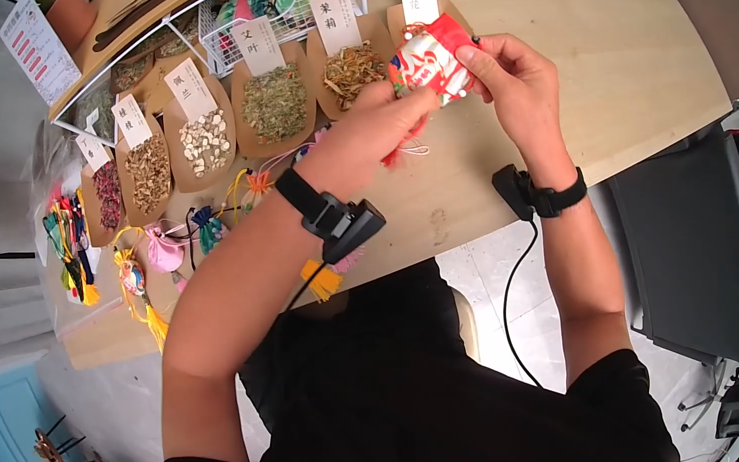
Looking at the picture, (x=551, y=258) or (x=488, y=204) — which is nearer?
(x=551, y=258)

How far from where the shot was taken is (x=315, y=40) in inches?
14.85

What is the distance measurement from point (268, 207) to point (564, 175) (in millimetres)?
273

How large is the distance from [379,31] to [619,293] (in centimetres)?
47.8

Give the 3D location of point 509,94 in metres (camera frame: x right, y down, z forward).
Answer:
(0.123, -0.122, 0.234)

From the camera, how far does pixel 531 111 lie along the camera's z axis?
0.231m

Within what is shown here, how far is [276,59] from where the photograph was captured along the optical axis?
0.388 meters

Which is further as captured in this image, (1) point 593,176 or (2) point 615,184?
(2) point 615,184

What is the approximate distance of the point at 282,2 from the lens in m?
0.347

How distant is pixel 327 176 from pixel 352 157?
1.00 inches

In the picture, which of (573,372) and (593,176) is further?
(593,176)

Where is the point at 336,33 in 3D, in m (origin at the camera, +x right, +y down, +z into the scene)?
(-0.053, -0.283, 0.378)

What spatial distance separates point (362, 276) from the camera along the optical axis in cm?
40.3

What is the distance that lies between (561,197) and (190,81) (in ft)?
1.728

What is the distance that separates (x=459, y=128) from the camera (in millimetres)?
401

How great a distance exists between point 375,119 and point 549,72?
169 mm

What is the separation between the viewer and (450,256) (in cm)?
110.6

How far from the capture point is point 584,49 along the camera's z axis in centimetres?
39.7

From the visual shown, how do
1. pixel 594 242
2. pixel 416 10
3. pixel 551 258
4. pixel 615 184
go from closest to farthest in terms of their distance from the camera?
pixel 594 242 → pixel 551 258 → pixel 416 10 → pixel 615 184

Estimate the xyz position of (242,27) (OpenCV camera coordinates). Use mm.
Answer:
(-179, -268, 323)

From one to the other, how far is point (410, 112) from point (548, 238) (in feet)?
0.703

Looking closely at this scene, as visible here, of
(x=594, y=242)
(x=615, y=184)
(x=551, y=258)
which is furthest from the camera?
(x=615, y=184)

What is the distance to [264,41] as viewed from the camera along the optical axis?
355 mm
